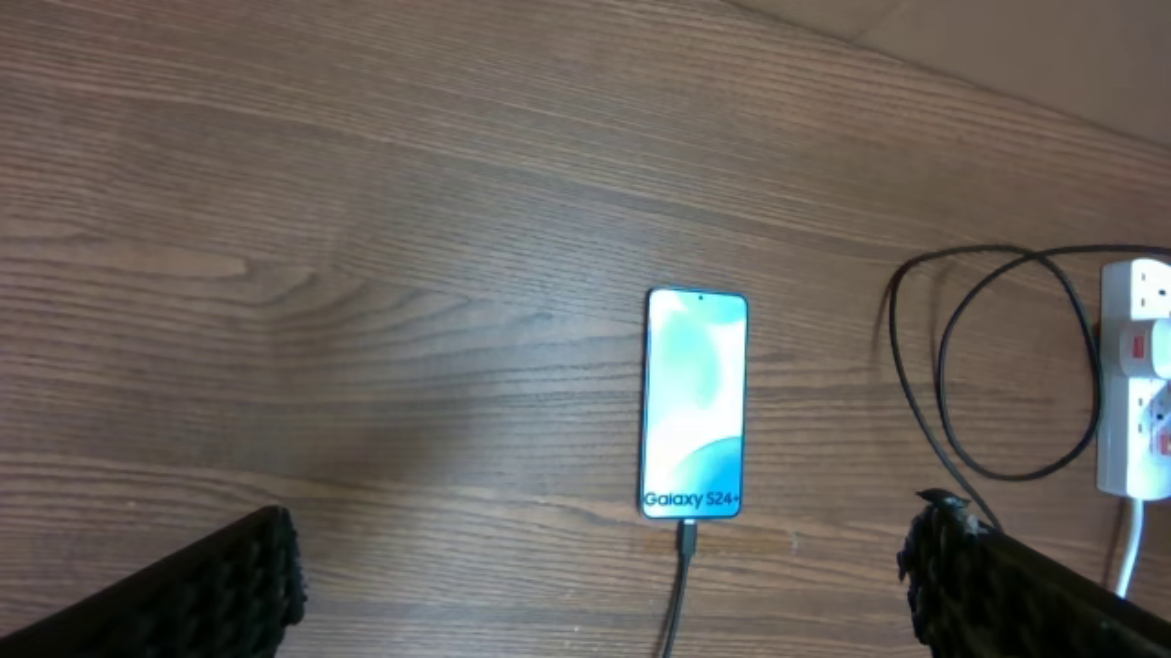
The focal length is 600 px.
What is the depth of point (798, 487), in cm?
43.9
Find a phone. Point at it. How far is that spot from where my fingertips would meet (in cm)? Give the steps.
Where the fingertips would meet: at (580, 540), depth: about 9.5 cm
Phone: at (698, 318), depth: about 41.5 cm
Ahead = object depth - fingertip depth = 41.5 - 9.5 = 32.0 cm
Right of the fingertips: about 7.9 cm
Down from the fingertips: about -4.2 cm
Total distance = sqrt(ahead^2 + right^2 + down^2) = sqrt(32.0^2 + 7.9^2 + (-4.2)^2) = 33.2 cm
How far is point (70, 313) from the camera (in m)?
0.326
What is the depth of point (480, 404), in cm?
38.2
